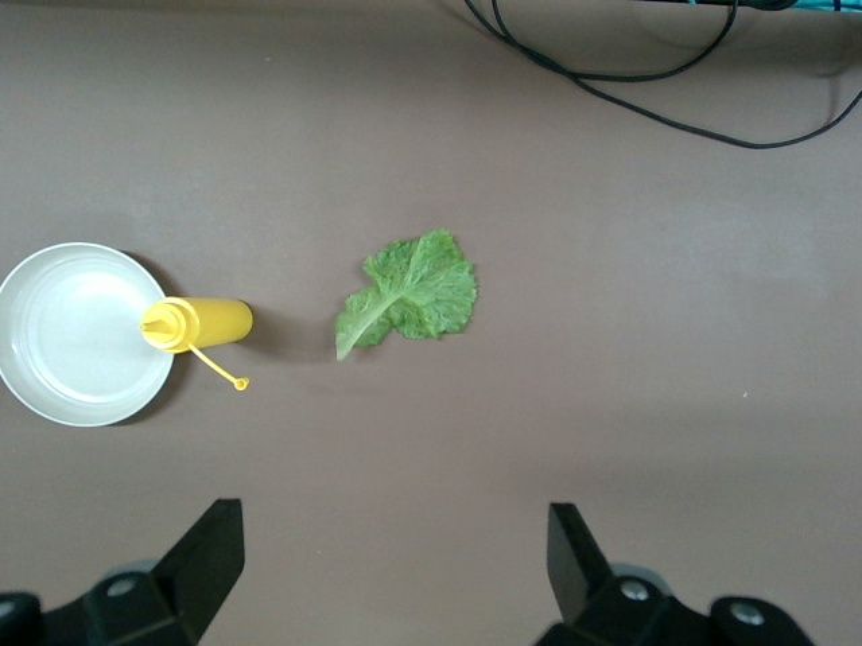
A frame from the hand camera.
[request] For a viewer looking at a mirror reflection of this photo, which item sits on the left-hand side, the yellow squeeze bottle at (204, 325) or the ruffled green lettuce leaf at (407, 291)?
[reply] the ruffled green lettuce leaf
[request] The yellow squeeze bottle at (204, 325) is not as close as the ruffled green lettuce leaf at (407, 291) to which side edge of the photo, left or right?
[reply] right
